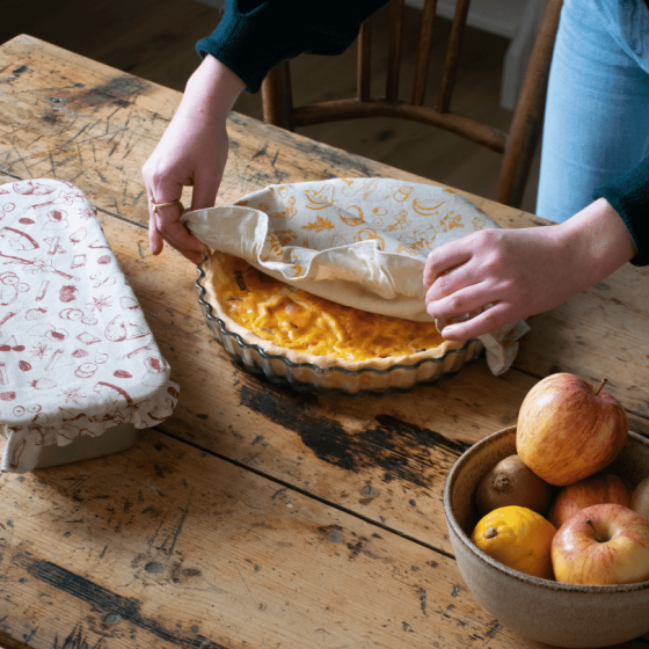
> What's the real length of the cream cotton pie cover seen at (351, 243), longest dimension, in cm? Reply in plain English.
Roughly 30.4 centimetres.
> Tell me how wide the apple seen at (569, 429) is. Answer in cm. Reply in plain English.
Approximately 7.6 centimetres.
> How far does the camera sit from the apple seen at (569, 429), in cm? Reply in plain English.
Close to 68.0 centimetres.
> Give me the depth of the cream cotton pie cover seen at (351, 243). Answer in cm. Reply in plain English.
About 86.3 centimetres from the camera.
